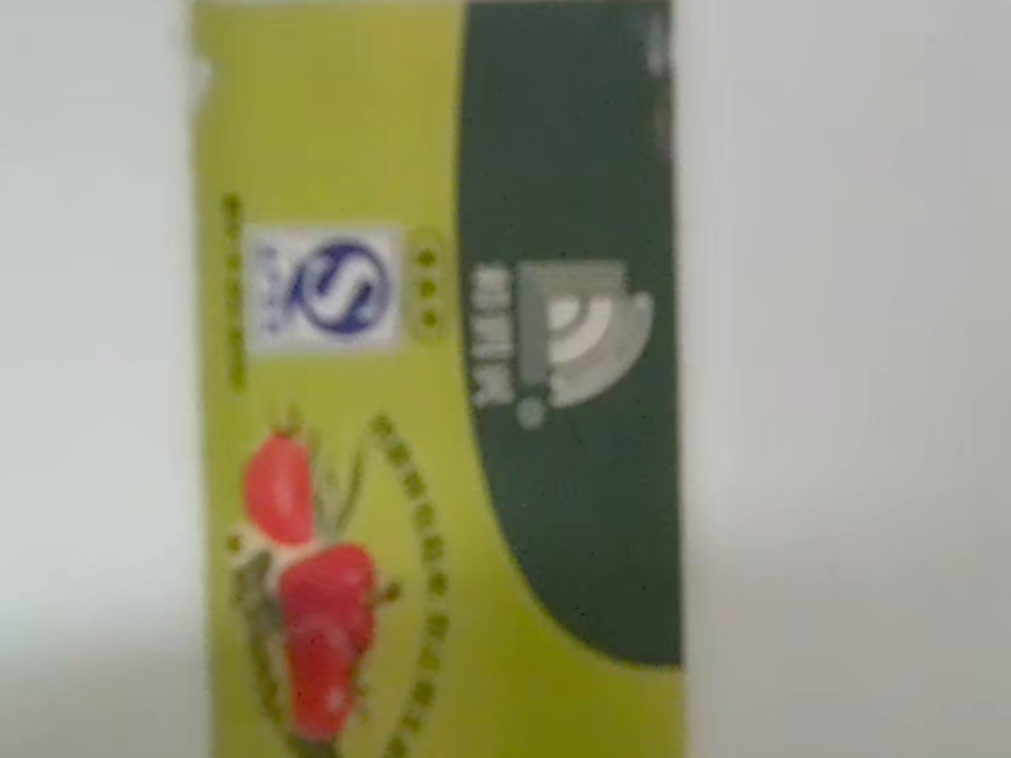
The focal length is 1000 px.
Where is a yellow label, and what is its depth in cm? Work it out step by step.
Pixel: (434, 173)
Opposite edges: (213, 673), (678, 664)
Span in pixels = sqrt((678 - 213)^2 + (673 - 664)^2) = 465 px
Actual span ≈ 2.8 cm
Depth = focal length * actual span / span in pixels = 1000 * 2.8 / 465 = 6.0 cm
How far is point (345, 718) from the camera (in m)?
0.061
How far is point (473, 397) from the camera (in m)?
0.061
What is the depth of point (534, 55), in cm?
6.0
